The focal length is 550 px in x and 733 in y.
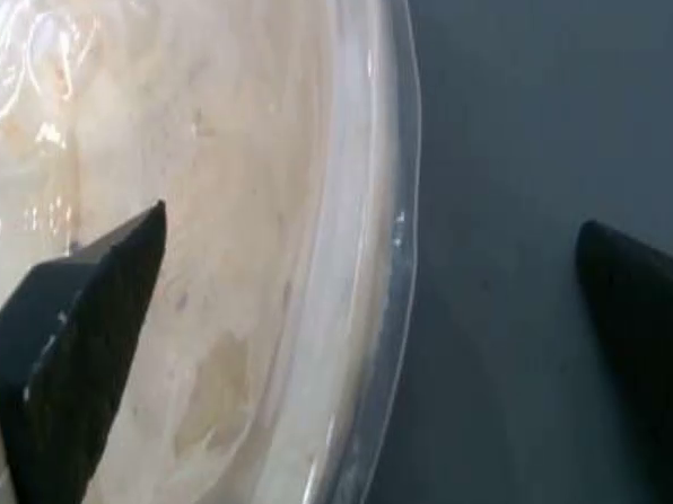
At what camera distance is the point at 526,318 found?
130 mm

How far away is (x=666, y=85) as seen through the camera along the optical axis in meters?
0.139

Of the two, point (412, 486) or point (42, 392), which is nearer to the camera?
point (42, 392)

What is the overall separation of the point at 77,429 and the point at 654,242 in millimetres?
121

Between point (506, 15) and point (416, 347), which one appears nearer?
point (416, 347)

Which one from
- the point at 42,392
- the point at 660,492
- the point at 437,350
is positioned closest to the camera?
the point at 42,392

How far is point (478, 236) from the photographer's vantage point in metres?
0.147

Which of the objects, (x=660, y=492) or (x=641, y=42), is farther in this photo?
(x=641, y=42)

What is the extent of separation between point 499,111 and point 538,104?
1.1cm

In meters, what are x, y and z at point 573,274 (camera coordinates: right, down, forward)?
(0.056, 0.004, 0.130)

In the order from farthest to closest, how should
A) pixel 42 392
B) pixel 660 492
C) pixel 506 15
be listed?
1. pixel 506 15
2. pixel 660 492
3. pixel 42 392

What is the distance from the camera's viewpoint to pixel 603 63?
152 millimetres

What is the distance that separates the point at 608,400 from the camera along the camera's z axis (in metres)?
0.114

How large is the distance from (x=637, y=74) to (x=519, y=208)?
0.041 metres

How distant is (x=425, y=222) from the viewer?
158 millimetres

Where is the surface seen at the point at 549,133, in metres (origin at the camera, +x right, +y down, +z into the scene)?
(0.058, -0.024, 0.151)

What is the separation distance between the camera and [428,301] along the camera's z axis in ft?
0.479

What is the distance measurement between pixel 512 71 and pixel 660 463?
96 millimetres

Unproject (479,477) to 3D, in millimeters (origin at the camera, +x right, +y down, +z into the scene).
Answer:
(31, 36, 119)

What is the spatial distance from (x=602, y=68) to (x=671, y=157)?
3.0 cm

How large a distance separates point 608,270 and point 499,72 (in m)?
0.070

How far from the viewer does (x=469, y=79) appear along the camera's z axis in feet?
0.576

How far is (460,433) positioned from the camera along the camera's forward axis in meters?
0.126
